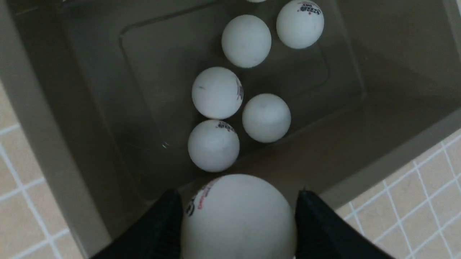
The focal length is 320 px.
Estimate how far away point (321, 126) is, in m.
0.306
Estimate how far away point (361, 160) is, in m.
0.226
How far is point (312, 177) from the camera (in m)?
0.225
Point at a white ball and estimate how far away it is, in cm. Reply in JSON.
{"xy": [239, 223], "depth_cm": 9.8}
